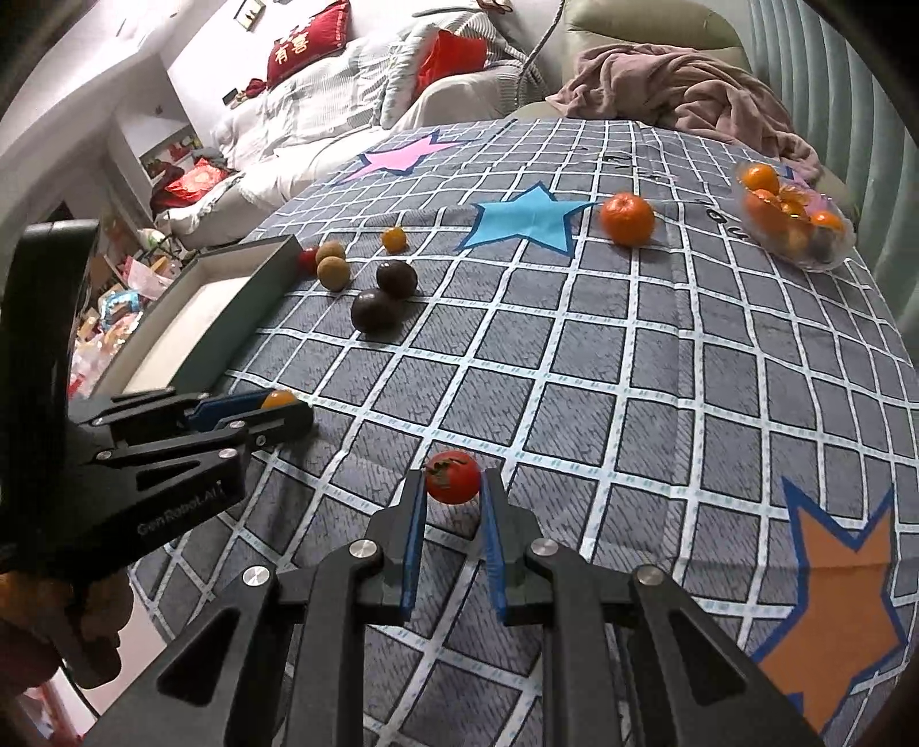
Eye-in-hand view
Range to the small red tomato at <451, 473>? Tell me briefly. It's roughly 11.2 cm from the lens.
the small red tomato at <451, 473> how wide
Tell me briefly. The small red tomato at <451, 473>: about 1.8 cm.
